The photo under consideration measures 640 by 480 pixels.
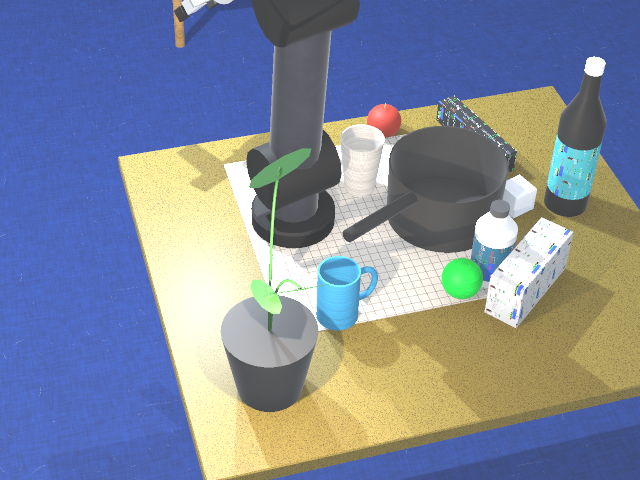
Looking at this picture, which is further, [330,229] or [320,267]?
[330,229]

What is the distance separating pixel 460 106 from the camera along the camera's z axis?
2.314 m

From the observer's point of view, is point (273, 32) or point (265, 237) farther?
point (265, 237)

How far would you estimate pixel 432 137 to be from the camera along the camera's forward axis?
2171 millimetres

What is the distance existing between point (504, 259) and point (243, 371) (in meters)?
0.487

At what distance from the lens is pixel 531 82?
12.078 feet

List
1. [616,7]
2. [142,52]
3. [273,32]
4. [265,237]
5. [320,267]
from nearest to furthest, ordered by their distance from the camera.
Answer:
1. [273,32]
2. [320,267]
3. [265,237]
4. [142,52]
5. [616,7]

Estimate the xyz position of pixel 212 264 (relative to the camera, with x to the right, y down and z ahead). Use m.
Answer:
(-0.178, 0.041, 2.066)

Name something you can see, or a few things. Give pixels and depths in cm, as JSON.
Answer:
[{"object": "ball", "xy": [462, 278], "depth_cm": 197.5}, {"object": "box", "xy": [528, 272], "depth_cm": 195.0}]

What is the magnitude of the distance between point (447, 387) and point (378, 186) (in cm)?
46.4

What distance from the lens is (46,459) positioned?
266.7 cm

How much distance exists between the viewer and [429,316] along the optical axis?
6.542 feet

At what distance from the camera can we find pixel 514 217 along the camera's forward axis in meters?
2.166

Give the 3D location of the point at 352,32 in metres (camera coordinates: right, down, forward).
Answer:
(0.100, -0.639, 3.845)

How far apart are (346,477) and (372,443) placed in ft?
2.849

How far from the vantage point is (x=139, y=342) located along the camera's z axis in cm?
291.2

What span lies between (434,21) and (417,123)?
5.336ft

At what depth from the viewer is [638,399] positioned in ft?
9.272
